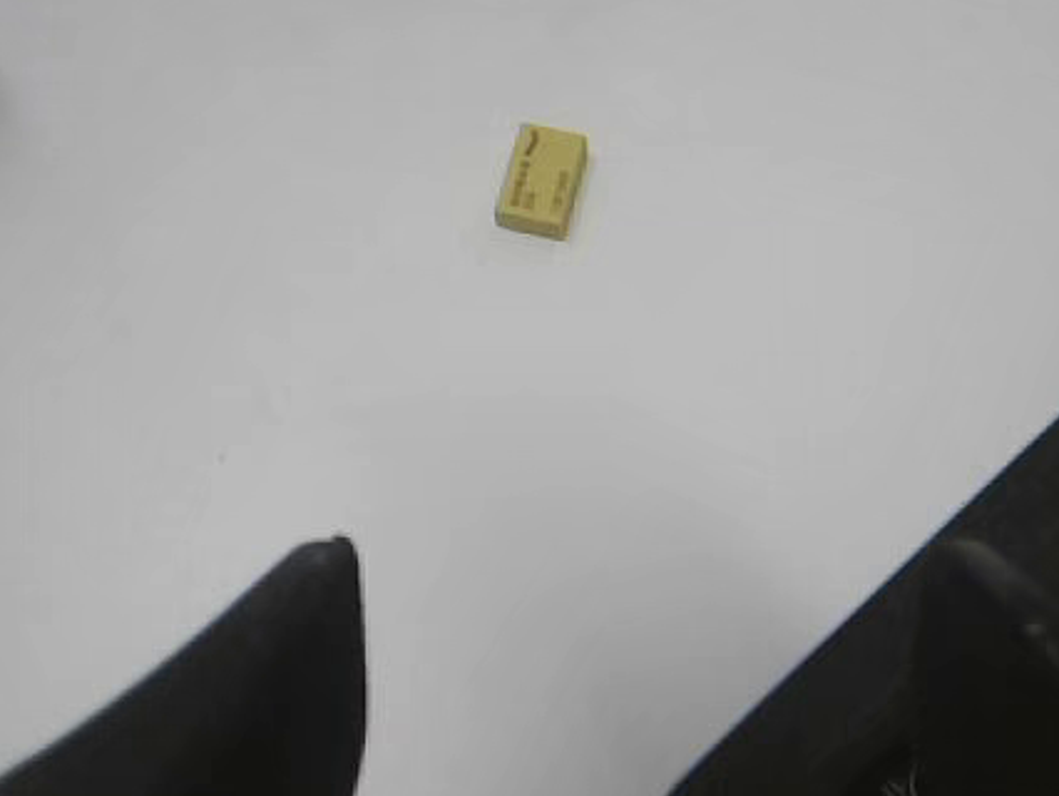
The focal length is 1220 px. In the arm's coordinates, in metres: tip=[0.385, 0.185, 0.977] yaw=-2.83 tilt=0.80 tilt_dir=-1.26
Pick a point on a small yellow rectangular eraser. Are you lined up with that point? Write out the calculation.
Small yellow rectangular eraser: pixel (545, 172)
Spot straight below the gripper: (619, 774)
Gap right in the picture ≈ -0.023 m
Gap up in the picture ≈ 0.165 m
Picture right, in the arm's axes = (cos(yaw), sin(yaw)) = (cos(-2.83), sin(-2.83)) = (-0.952, -0.307)
Picture up, in the arm's axes = (-sin(yaw), cos(yaw)) = (0.307, -0.952)
Move = gap right × picture right + gap up × picture up = -0.023 × (-0.952, -0.307) + 0.165 × (0.307, -0.952) = (0.073, -0.150) m
New position = tip + move = (0.385, 0.185) + (0.073, -0.150) = (0.458, 0.035) m
Length of the move = √(0.073² + (-0.150)²) = 0.167 m
Lined up (within 0.02 m)? 0.167 ≥ 0.02, so no
